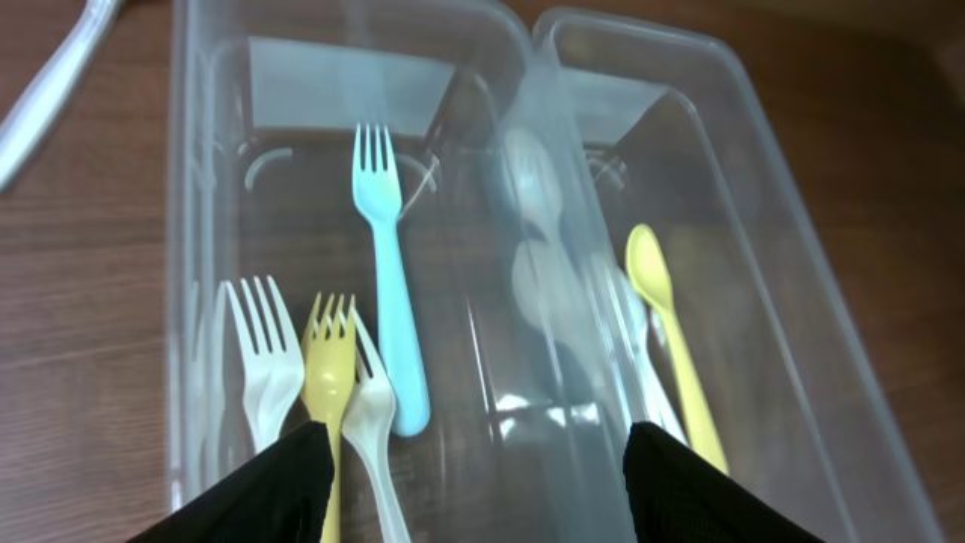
1. How much left-right adjustment before the fingers are lined up with the white fork at [273, 362]?
[A] right: 3.5 inches [B] left: 3.5 inches
B
2. Tell me the sideways offset of the container at [537, 166] relative to the end effector.
[A] right: 1.1 inches [B] left: 1.1 inches
A
3. In gripper-forward terms, how far away is the container at [537, 166] from the tips?
[A] 11.2 inches [B] 3.9 inches [C] 19.0 inches [D] 6.6 inches
D
4. Side offset from my fingertips to the pale blue fork at [377, 190]?
[A] left: 2.2 inches [B] right: 2.2 inches
A
5. From the tips of the fingers, how far forward along the approach axis is the pale blue fork at [377, 190]?
[A] 7.3 inches [B] 2.2 inches [C] 4.9 inches [D] 3.3 inches
A
6. How far forward until the jaws are level with the white fork at [273, 362]?
[A] 18.6 inches [B] 8.5 inches [C] 3.9 inches
C
